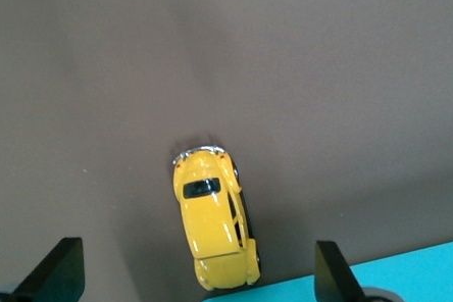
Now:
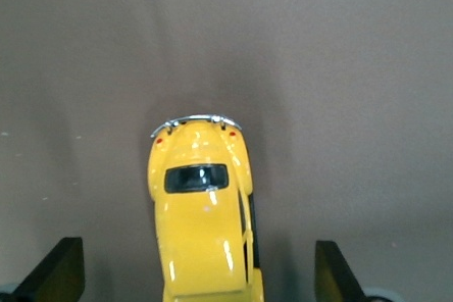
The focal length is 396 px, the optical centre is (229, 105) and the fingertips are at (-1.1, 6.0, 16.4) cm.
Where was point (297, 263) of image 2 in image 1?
[278, 231]
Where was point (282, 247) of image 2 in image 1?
[266, 222]
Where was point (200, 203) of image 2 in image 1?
[205, 203]
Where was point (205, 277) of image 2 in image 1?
[215, 246]
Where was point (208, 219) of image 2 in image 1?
[211, 212]
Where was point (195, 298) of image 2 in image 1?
[211, 259]
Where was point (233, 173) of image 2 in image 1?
[223, 182]
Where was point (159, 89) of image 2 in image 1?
[174, 133]
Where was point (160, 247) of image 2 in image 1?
[186, 231]
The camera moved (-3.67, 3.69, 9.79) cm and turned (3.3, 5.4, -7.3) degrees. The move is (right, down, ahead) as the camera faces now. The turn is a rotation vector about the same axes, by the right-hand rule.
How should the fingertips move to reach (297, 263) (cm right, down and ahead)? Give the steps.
Match in image 1: (278, 231)
Lens distortion: small
Corrected for the turn = (278, 231) rotated by (-3.3, -5.4, 7.3) degrees = (223, 259)
Parallax in x = 223 - 297 = -74 px
Pixels from centre = 223 - 229 = -6 px
Depth = (focal length · move right - pixels from centre · move ahead) / parallax = (396 · (-3.67) - (-6) · 9.79) / (-74) = (-1453.32 - (-58.74)) / (-74) = -1394.58 / (-74) = 18.8 cm
Right of the camera = (x - centre x) · depth / focal length = (297 - 229) · 18.8 / 396 = 3.2 cm
Down from the camera = (y - centre y) · depth / focal length = (263 - 105) · 18.8 / 396 = 7.5 cm
Offset = (right, down, depth) - fingertips = (3.2, 7.5, 18.8) - (-1.1, 6.0, 16.4) = (4.3, 1.5, 2.4) cm
Would closing now pinch that exact spot? no
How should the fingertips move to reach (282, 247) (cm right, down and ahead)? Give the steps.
Match in image 1: (266, 222)
Lens distortion: small
Corrected for the turn = (266, 222) rotated by (-3.3, -5.4, 7.3) degrees = (212, 248)
Parallax in x = 212 - 282 = -70 px
Pixels from centre = 212 - 229 = -17 px
Depth = (focal length · move right - pixels from centre · move ahead) / parallax = (396 · (-3.67) - (-17) · 9.79) / (-70) = (-1453.32 - (-166.43)) / (-70) = -1286.89 / (-70) = 18.4 cm
Right of the camera = (x - centre x) · depth / focal length = (282 - 229) · 18.4 / 396 = 2.5 cm
Down from the camera = (y - centre y) · depth / focal length = (247 - 105) · 18.4 / 396 = 6.6 cm
Offset = (right, down, depth) - fingertips = (2.5, 6.6, 18.4) - (-1.1, 6.0, 16.4) = (3.6, 0.6, 2.0) cm
Would closing now pinch that exact spot? no
